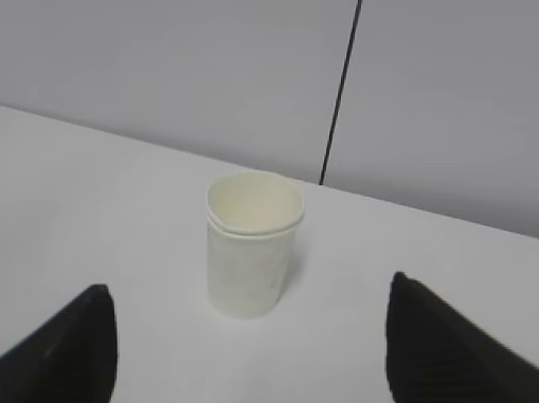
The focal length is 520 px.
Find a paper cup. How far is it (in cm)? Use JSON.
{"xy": [253, 206], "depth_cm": 38.8}
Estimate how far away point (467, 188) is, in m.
0.53
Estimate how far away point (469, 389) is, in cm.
8.2
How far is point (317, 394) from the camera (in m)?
0.33
